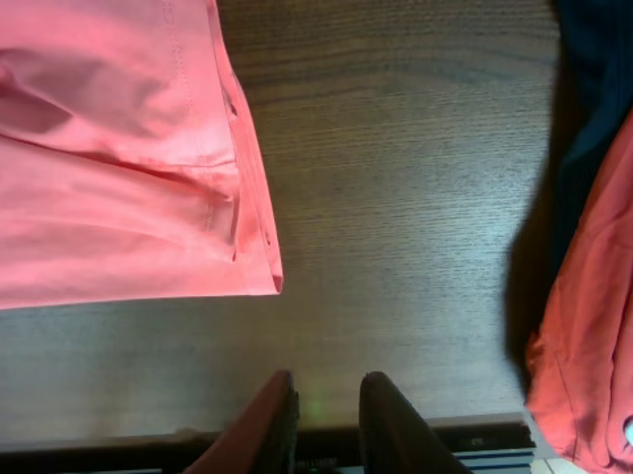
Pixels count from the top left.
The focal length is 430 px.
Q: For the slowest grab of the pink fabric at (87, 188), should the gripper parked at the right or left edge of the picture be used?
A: Right.
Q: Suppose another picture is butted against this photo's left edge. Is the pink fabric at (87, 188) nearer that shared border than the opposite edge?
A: Yes.
